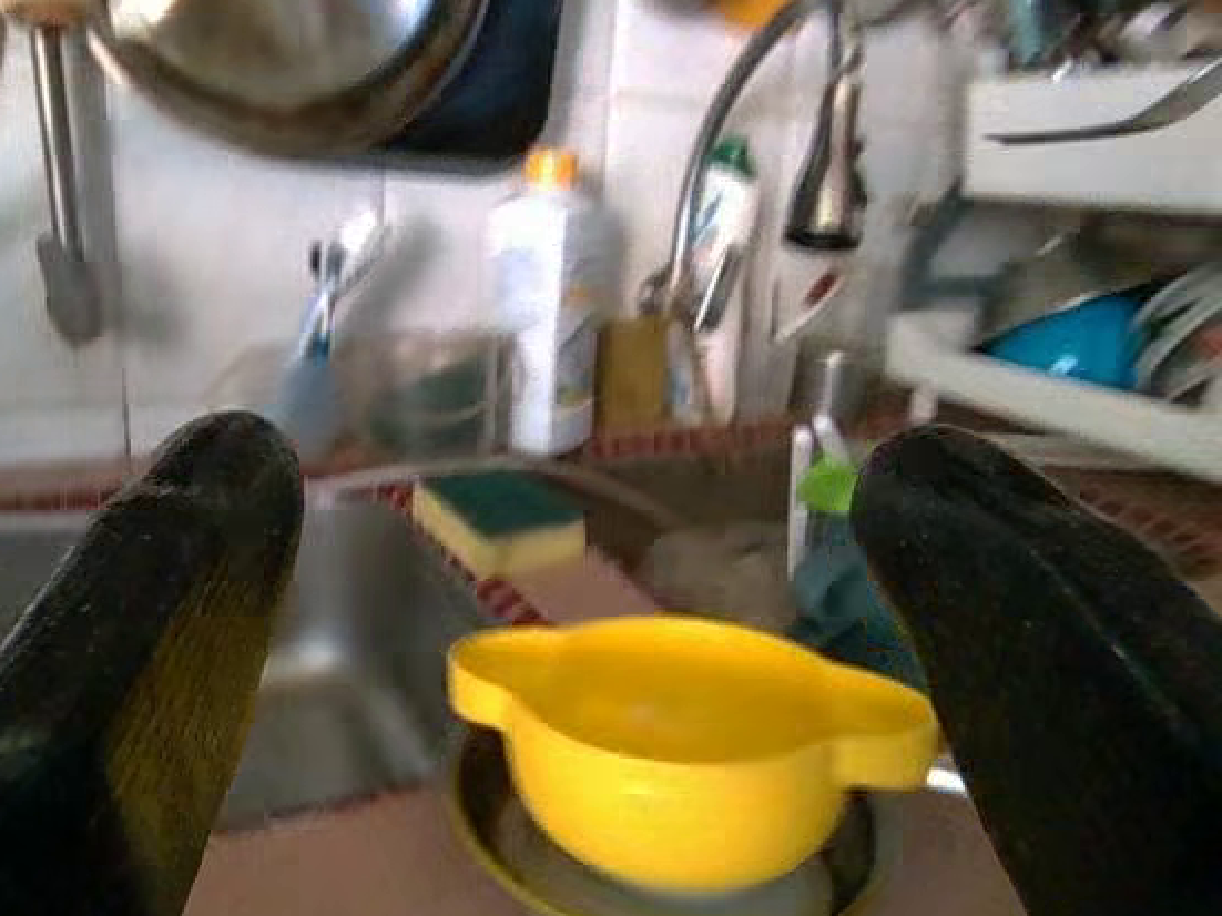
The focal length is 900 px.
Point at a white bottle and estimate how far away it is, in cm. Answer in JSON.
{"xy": [548, 236], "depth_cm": 63.4}
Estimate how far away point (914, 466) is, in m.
0.094
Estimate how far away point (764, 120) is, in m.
0.808
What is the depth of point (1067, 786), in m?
0.068
